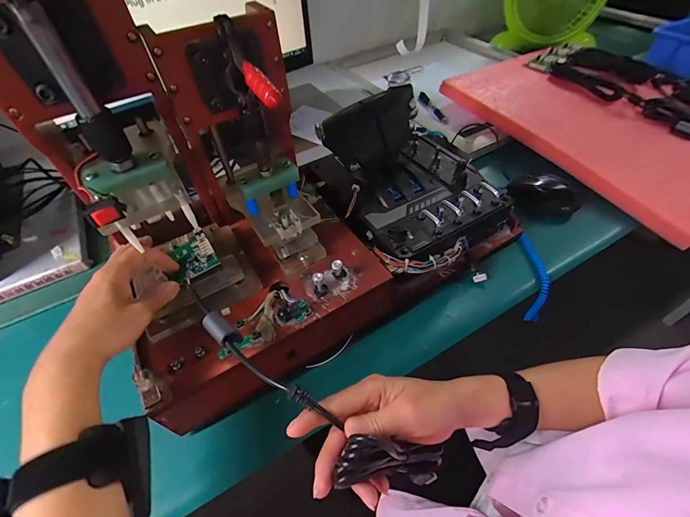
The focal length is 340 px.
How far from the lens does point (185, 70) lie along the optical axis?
0.904 ft

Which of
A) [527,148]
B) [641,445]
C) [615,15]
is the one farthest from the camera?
[615,15]

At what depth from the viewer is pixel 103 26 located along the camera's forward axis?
0.757 ft

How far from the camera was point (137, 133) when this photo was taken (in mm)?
318

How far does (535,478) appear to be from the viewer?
0.279 metres

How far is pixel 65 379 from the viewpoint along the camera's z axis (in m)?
0.209

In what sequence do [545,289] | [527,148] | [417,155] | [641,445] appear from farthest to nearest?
[527,148], [417,155], [545,289], [641,445]

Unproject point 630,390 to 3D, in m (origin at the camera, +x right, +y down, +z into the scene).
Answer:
(0.236, 0.109, 0.278)

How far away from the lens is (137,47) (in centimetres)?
25.2

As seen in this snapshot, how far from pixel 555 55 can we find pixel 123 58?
0.875 metres

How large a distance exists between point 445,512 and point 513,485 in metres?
0.164

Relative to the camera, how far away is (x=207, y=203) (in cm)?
38.0

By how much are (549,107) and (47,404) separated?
843 millimetres

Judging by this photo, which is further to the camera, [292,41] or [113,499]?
[292,41]

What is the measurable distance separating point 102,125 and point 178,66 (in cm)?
8.1

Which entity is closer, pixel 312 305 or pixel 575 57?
pixel 312 305

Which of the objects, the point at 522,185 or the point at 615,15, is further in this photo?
the point at 615,15

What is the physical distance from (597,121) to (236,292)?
727 mm

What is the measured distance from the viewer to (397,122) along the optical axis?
47.7 centimetres

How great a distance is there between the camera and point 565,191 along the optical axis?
0.499 m

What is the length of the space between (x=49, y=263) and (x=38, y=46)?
37.1 cm

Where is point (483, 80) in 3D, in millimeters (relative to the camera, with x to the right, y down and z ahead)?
(281, -361, 679)

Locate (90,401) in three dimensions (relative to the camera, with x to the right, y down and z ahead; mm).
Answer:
(-162, 91, 213)
